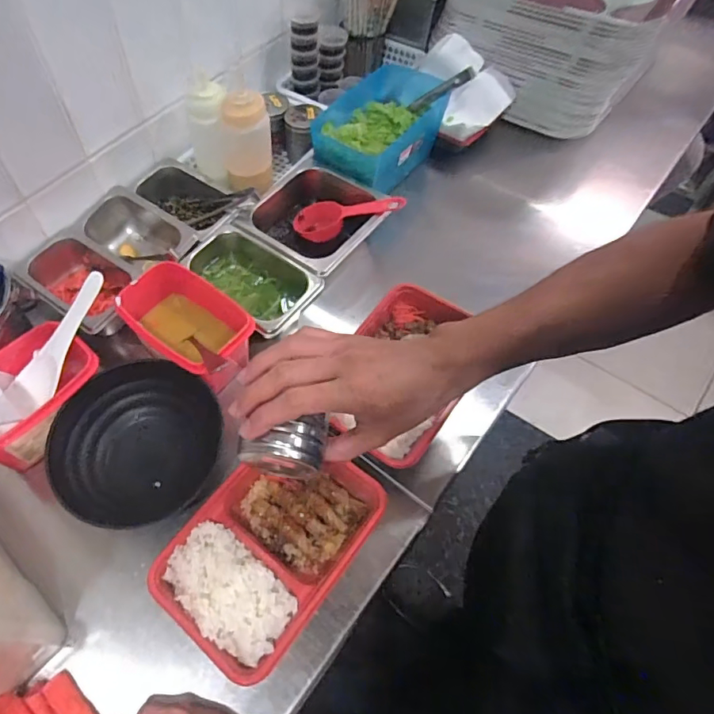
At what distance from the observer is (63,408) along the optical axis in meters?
0.478

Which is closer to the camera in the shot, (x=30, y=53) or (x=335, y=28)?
(x=30, y=53)

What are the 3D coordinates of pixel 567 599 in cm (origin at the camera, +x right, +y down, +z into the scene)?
(16.3, 19.6, 44.3)

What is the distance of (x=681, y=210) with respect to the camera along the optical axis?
6.001 feet

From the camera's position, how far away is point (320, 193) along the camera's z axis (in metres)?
0.751

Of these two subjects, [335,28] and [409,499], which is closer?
[409,499]

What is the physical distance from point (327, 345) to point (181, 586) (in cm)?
28.0

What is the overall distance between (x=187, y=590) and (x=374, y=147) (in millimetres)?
632

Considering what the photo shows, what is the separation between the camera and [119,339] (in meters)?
0.627

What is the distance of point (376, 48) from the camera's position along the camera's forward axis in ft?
2.995

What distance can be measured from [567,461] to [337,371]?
9.98 inches

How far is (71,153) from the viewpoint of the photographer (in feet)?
1.880

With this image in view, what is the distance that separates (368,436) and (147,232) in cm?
51.5

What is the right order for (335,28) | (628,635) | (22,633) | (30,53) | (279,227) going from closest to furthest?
(22,633) → (628,635) → (30,53) → (279,227) → (335,28)

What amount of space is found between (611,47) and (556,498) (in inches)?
25.84

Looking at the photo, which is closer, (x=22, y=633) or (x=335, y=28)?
(x=22, y=633)

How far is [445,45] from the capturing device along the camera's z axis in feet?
2.656

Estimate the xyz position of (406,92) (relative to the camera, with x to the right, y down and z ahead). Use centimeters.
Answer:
(7.1, -43.7, 83.1)

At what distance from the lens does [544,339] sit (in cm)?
40.1

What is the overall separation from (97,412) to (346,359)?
0.326 m

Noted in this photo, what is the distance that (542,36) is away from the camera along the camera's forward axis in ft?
2.552

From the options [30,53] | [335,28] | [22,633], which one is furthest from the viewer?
[335,28]

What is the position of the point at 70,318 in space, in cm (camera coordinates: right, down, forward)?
(-32.8, -4.4, 50.7)
